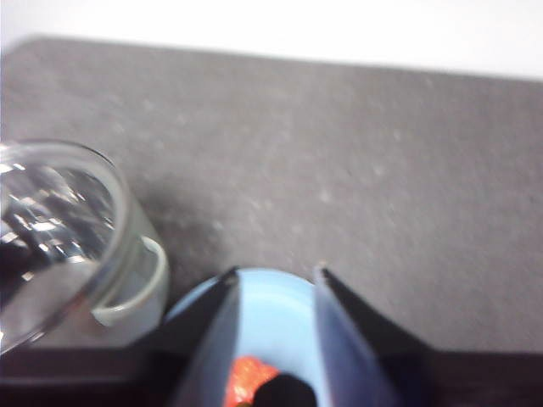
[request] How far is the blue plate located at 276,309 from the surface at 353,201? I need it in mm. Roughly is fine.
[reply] About 179 mm.
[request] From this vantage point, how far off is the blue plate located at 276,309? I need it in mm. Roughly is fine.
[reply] About 398 mm.
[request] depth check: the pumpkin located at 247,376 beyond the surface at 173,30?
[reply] Nope.
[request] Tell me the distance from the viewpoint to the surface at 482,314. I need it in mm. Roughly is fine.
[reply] About 384 mm.
